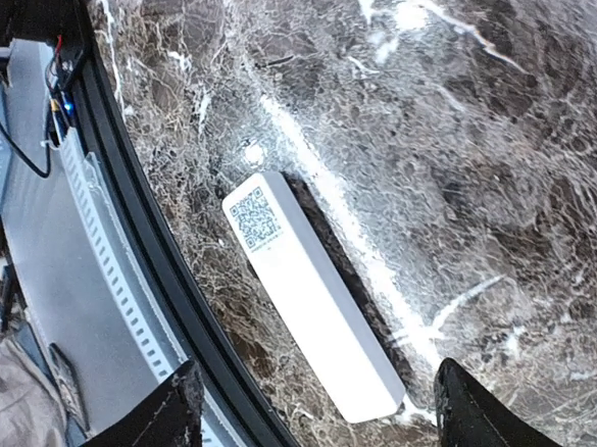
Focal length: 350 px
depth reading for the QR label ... 182 millimetres
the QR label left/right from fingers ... 33 millimetres left
